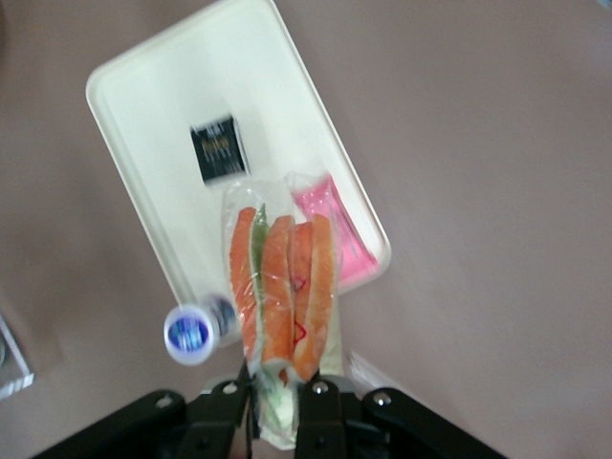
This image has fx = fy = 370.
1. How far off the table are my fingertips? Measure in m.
0.298 meters
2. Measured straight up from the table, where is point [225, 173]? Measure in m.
0.029 meters
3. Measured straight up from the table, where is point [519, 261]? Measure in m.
0.000 meters
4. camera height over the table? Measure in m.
0.451 meters
